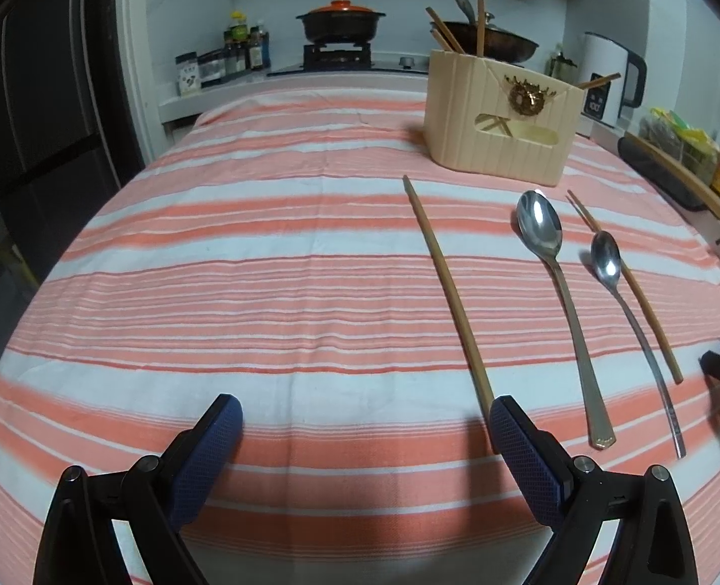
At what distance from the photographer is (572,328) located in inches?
6.06

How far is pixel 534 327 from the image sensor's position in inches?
6.16

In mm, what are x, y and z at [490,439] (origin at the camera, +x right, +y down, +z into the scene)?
(56, 63, 114)

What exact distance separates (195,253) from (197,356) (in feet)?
0.301

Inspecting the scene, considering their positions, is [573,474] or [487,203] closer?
[573,474]

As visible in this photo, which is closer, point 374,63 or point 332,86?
point 332,86

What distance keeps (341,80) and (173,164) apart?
37.8cm

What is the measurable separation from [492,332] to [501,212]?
0.447ft

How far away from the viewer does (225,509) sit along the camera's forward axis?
3.63 inches

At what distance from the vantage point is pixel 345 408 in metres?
0.126

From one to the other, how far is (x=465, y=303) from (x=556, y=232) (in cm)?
11.1

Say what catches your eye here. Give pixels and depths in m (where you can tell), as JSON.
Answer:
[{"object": "bigger spoon", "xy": [541, 225], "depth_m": 0.206}, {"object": "slimmer spoon", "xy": [627, 309], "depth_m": 0.166}, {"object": "chopstick", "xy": [449, 300], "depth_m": 0.169}, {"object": "pot", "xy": [342, 20]}, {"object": "cream utensil holder", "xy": [502, 121], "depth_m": 0.254}]

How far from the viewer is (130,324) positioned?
0.156m

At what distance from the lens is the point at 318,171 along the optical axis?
0.923 feet

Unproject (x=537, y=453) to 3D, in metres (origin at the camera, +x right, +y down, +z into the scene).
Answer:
(0.051, 0.045, 0.070)

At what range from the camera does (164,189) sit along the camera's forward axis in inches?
11.04

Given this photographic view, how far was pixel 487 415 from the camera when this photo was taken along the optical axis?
0.395ft

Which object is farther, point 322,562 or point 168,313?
point 168,313
